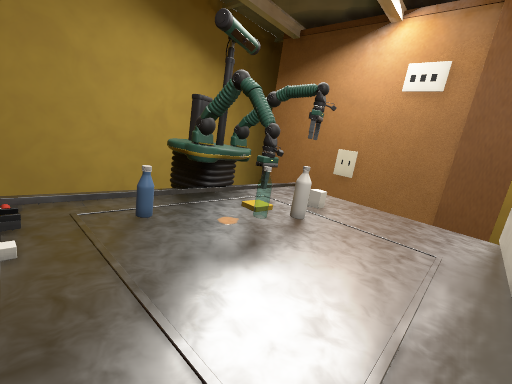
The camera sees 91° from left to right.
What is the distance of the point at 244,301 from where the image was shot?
0.519 meters

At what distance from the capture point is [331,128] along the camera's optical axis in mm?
3506

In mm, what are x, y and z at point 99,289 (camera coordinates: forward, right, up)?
(486, -304, -189)

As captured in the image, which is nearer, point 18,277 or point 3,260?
point 18,277

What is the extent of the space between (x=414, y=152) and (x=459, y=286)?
254.5 cm

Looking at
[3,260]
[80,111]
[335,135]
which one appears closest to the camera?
[3,260]

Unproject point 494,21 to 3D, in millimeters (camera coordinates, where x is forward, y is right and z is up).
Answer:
(2365, 2251, 1609)

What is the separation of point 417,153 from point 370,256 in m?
2.537

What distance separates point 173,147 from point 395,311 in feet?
4.112

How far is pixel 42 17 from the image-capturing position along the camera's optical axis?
7.729ft

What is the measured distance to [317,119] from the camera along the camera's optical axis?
4.490 feet

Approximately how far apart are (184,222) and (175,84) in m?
3.121

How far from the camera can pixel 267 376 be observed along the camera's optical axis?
0.363m

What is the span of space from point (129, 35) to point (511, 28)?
3.811 metres

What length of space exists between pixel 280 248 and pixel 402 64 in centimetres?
310.8

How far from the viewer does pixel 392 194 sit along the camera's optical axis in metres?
3.032

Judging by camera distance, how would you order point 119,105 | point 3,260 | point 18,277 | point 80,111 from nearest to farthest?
1. point 18,277
2. point 3,260
3. point 80,111
4. point 119,105

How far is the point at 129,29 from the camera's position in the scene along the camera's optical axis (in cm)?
288.6

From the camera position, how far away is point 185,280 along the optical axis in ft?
1.830

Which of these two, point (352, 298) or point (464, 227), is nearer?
point (352, 298)

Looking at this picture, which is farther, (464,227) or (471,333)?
(464,227)

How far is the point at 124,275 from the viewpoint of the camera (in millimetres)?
533

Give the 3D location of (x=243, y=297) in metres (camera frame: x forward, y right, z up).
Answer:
(0.531, -0.026, -0.224)
